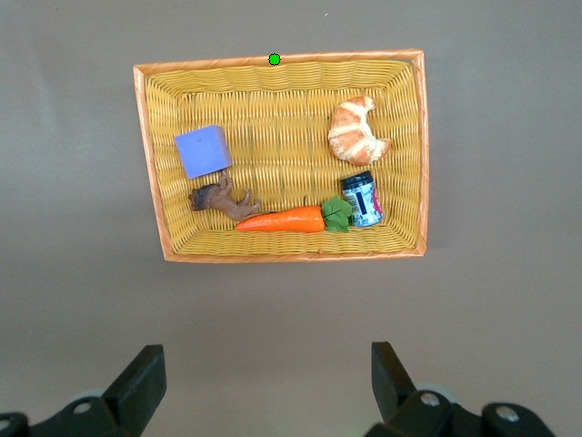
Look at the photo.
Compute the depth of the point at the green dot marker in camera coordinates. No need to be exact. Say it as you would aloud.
Forty-six centimetres.
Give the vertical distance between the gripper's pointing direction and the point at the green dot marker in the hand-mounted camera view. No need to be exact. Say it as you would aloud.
Twenty-three centimetres up.
